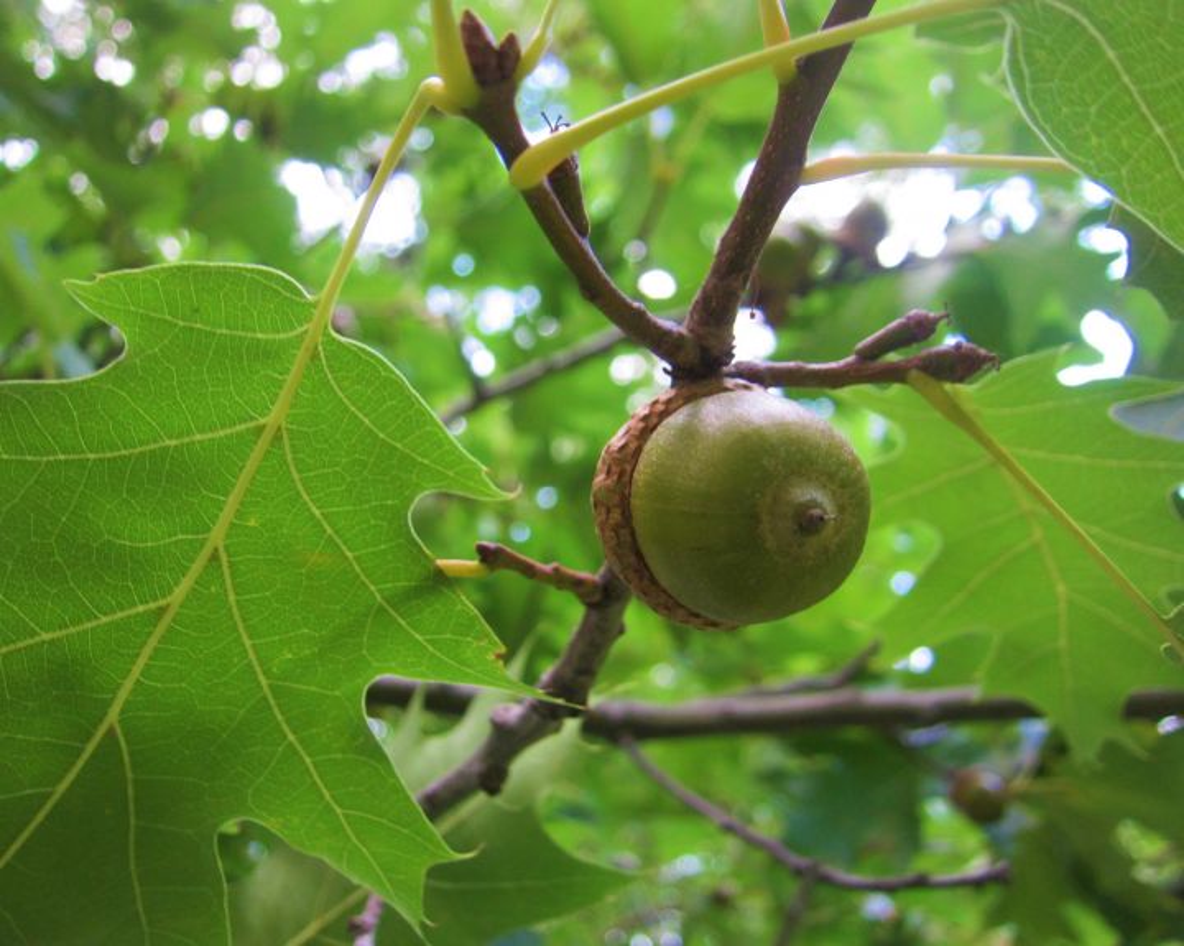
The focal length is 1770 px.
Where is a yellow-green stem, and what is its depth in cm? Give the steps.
Location: (926, 162)
Edge pixels: (808, 165), (1068, 165)
Size in pixels = 1068 - 808 = 260 px
True size: about 2.2 cm
Distance from the camera = focal length * true size / size in pixels = 1770 * 2.2 / 260 = 15.0 cm
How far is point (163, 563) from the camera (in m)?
0.15
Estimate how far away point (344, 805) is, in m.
0.16
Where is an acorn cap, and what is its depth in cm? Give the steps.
Location: (622, 507)
Edge pixels: (642, 599), (658, 395)
Size in pixels = sqrt((658 - 642)^2 + (599 - 395)^2) = 205 px
True size: about 1.8 cm
Distance from the camera = focal length * true size / size in pixels = 1770 * 1.8 / 205 = 15.5 cm
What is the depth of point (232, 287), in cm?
15.4
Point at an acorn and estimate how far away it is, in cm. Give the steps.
Location: (730, 505)
Edge pixels: (592, 486), (865, 522)
Size in pixels = sqrt((865 - 592)^2 + (522 - 486)^2) = 275 px
True size: about 2.3 cm
Distance from the camera = focal length * true size / size in pixels = 1770 * 2.3 / 275 = 14.8 cm
